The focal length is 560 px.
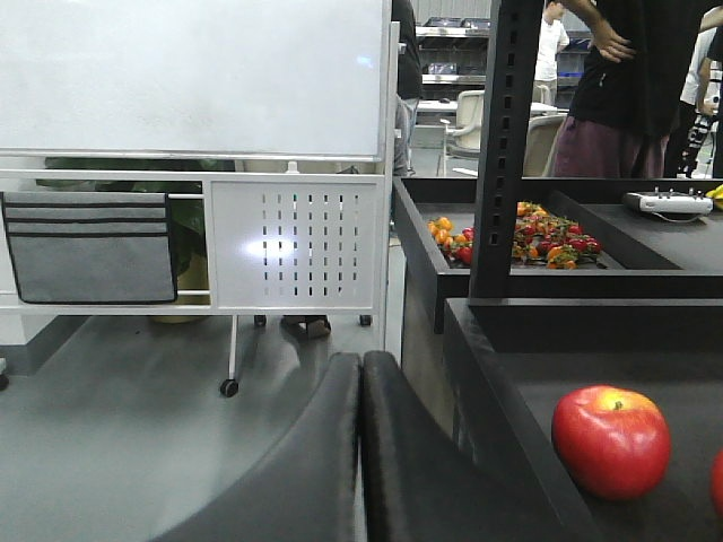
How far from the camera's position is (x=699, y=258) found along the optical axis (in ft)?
3.551

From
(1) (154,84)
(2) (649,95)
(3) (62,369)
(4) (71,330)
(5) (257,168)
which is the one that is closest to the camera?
(1) (154,84)

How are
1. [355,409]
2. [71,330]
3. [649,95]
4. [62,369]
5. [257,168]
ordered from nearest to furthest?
1. [355,409]
2. [257,168]
3. [649,95]
4. [62,369]
5. [71,330]

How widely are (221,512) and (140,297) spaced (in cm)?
149.1

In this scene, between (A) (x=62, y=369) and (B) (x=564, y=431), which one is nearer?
(B) (x=564, y=431)

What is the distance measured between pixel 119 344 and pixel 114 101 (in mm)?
1112

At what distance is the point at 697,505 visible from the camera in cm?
47.8

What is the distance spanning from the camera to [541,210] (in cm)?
135.3

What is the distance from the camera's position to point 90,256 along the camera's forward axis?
1.401m

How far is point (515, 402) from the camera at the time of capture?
0.510 m

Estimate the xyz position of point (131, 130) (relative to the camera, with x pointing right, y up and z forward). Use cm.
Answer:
(-53.3, 29.1, 132.0)

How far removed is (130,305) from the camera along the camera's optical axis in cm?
146.2

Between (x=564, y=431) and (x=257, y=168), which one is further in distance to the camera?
(x=257, y=168)

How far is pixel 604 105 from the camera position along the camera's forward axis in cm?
182.9

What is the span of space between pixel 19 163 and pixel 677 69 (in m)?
1.909

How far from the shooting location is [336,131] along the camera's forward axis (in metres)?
1.342

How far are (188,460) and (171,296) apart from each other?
0.448 m

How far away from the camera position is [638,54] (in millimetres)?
1743

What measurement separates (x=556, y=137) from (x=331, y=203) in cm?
105.3

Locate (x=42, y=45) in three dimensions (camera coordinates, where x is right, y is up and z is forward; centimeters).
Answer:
(-70.4, 46.5, 125.3)

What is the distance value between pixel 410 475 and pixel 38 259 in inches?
61.09

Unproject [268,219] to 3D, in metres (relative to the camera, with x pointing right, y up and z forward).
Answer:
(-0.229, 0.087, 1.407)
